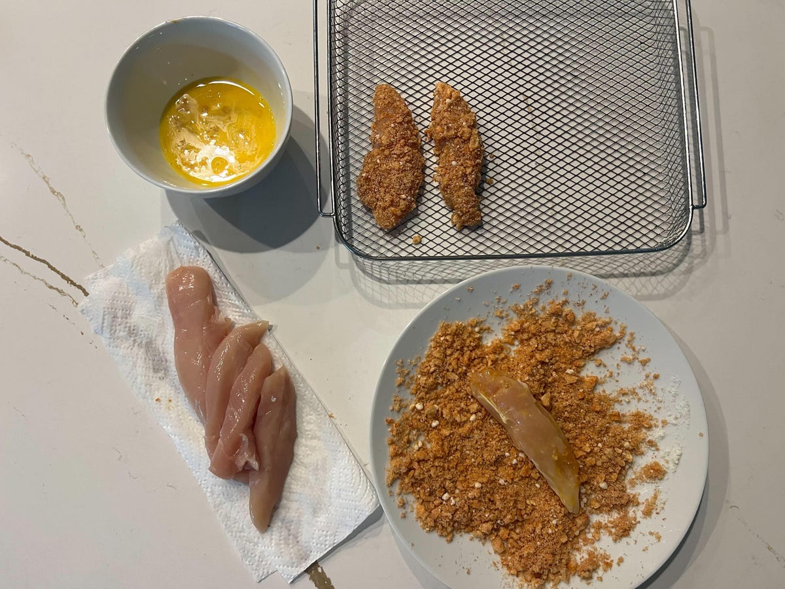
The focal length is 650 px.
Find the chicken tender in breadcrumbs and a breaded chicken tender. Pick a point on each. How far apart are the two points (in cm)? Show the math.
Chicken tender in breadcrumbs: at (392, 161), depth: about 51.0 cm
Breaded chicken tender: at (456, 154), depth: about 51.0 cm
Difference in the image plane: about 5.2 cm
Depth difference = 51.0 - 51.0 = 0.0 cm
Straight-line distance = sqrt(difference in the image plane^2 + depth difference^2) = sqrt(5.2^2 + 0.0^2) = 5.2 cm
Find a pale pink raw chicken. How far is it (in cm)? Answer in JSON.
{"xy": [273, 446], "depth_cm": 50.0}
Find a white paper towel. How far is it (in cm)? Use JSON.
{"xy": [154, 381], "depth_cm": 52.7}
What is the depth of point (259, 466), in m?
0.497
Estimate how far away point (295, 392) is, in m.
0.519
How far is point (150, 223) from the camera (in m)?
0.546
